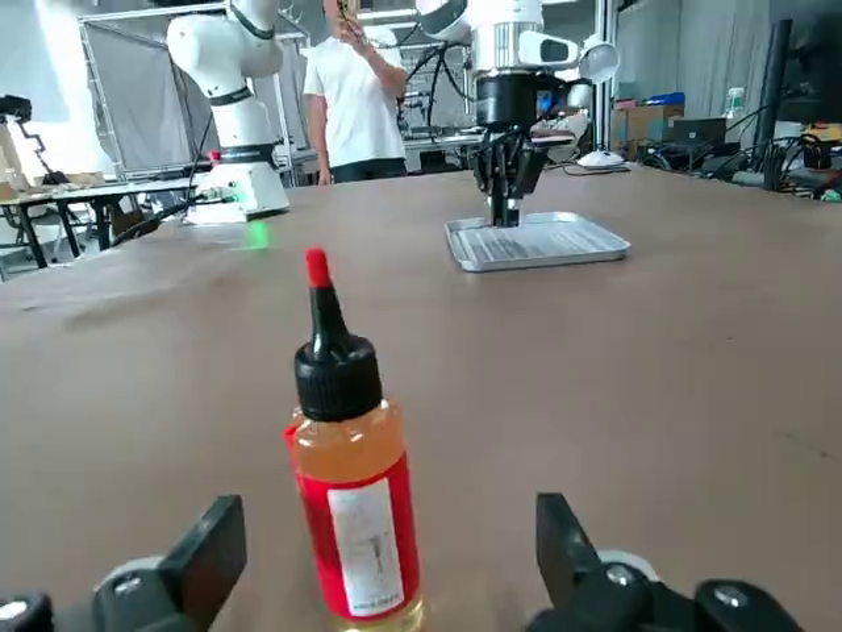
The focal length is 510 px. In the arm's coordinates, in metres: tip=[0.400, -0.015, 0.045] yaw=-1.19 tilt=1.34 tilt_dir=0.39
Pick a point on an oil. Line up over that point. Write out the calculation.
Oil: at (351, 497)
Going straight down, the gripper lands at: (394, 496)
Offset right in the picture ~ -0.009 m
Offset up in the picture ~ -0.017 m
Picture right, in the arm's axes = (cos(yaw), sin(yaw)) = (cos(-1.19), sin(-1.19)) = (0.372, -0.928)
Picture up, in the arm's axes = (-sin(yaw), cos(yaw)) = (0.928, 0.372)
Move = offset right * picture right + offset up * picture up = -0.009 * (0.372, -0.928) + (-0.017) * (0.928, 0.372) = (-0.019, 0.002) m
New position = tip + move = (0.400, -0.015) + (-0.019, 0.002) = (0.381, -0.013) m
Distance to move = sqrt((-0.019)**2 + 0.002**2) = 0.019 m
Lined up before moving (within 0.02 m)? 0.019 < 0.02, so yes
